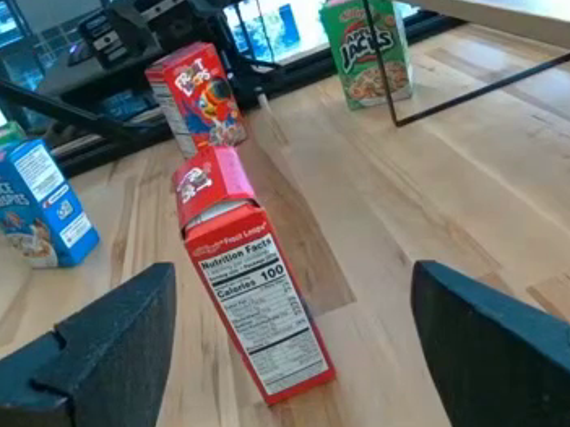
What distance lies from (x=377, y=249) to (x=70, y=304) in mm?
266

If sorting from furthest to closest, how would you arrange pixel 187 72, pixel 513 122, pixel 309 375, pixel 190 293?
pixel 187 72, pixel 513 122, pixel 190 293, pixel 309 375

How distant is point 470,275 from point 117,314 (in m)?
0.289

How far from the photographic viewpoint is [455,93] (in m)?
0.562

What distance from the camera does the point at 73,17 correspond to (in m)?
1.601

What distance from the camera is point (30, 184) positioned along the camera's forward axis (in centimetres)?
45.6

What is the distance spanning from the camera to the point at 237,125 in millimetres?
629

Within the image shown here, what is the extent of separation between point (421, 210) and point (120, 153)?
48.1cm

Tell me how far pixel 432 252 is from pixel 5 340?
1.150 ft

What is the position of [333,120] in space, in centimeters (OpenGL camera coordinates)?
(5.5, 10.6, -60.4)

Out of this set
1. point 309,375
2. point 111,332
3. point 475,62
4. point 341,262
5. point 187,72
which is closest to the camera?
point 111,332

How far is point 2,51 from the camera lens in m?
1.588

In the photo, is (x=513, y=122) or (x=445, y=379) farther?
(x=513, y=122)

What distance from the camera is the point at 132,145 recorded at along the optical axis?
2.407ft

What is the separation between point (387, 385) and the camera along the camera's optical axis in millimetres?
284

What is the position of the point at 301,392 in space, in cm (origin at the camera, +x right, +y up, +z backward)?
(0.8, -9.8, -29.5)

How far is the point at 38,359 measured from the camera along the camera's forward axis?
6.5cm

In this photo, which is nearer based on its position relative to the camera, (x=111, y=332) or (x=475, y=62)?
(x=111, y=332)

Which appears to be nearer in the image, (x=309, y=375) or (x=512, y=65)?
(x=309, y=375)

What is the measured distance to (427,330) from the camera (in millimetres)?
99

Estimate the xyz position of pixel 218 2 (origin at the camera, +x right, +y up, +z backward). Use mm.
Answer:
(-66, 210, -512)

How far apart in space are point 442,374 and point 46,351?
0.065 metres

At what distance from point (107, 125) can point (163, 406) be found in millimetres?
495
